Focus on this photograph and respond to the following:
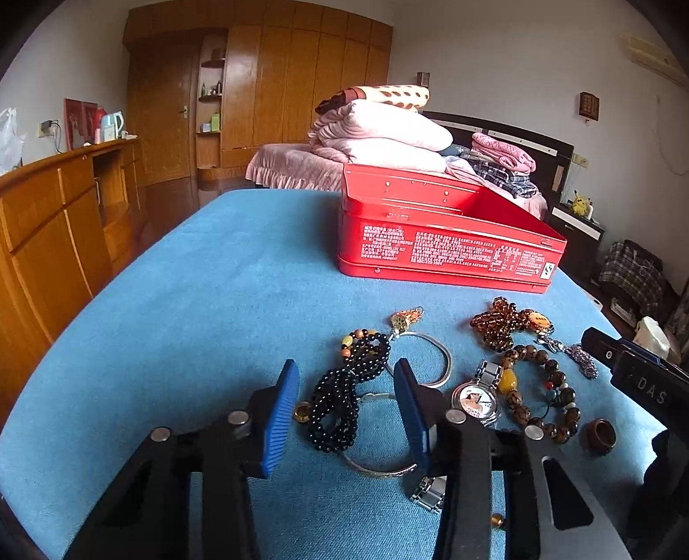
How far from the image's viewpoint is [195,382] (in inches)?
5.10

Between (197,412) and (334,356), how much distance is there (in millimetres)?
87

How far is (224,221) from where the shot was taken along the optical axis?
1.092 ft

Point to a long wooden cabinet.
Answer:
[59,224]

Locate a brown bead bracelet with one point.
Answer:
(545, 392)

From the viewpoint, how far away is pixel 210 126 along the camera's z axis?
2.646 m

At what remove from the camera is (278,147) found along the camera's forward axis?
1.790 metres

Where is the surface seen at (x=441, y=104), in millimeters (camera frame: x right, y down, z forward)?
(1163, -2147, 2642)

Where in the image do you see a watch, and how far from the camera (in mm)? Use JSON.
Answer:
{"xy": [476, 399], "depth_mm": 128}

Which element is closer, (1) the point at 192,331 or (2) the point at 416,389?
(2) the point at 416,389

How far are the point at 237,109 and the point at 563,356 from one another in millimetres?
3536

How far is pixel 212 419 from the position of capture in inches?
4.41

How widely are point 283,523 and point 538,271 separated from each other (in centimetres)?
30.4

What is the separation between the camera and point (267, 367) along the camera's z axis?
0.147 metres

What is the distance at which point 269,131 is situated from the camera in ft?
9.705

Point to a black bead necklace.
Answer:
(341,405)

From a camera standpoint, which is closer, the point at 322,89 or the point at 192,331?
the point at 192,331

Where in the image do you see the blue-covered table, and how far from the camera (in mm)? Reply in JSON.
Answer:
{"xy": [191, 304], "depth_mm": 187}

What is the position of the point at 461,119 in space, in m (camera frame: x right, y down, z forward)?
(1.299, -1.833, 2.467)

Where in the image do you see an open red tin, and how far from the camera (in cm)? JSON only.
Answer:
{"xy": [443, 242], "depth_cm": 22.2}

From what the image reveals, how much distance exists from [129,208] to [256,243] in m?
1.555

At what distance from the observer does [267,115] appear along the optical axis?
9.258 ft

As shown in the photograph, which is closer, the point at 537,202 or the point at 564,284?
the point at 564,284
